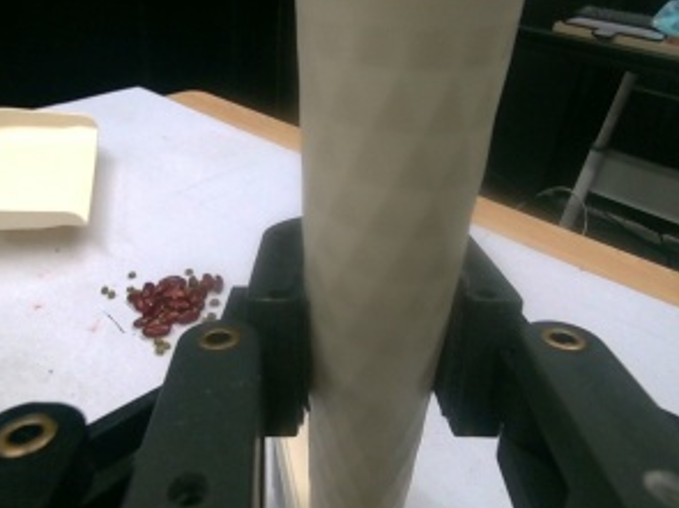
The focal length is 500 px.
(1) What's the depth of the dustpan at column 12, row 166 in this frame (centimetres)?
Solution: 41.4 centimetres or so.
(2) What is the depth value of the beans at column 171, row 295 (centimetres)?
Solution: 33.3 centimetres from the camera.
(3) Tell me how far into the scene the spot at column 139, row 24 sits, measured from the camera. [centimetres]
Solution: 129.6 centimetres, roughly.
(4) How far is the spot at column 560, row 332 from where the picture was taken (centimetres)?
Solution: It's roughly 7.4 centimetres from the lens.
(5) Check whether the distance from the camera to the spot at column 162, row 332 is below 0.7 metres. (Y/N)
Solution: Y.
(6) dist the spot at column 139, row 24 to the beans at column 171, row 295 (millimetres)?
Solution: Roughly 1231 millimetres in a straight line.
